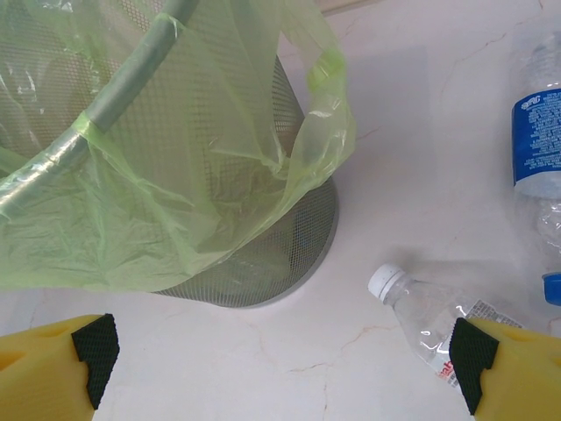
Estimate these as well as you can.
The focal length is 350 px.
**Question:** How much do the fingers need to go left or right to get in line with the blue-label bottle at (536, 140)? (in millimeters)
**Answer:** Right: 204 millimeters.

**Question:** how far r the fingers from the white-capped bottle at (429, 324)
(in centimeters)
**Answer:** 19.1 centimeters.

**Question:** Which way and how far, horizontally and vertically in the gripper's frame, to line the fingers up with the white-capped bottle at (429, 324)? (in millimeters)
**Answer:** Right: 106 millimeters, down: 111 millimeters.

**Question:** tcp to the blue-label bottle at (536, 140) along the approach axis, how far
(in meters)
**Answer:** 0.203 meters.

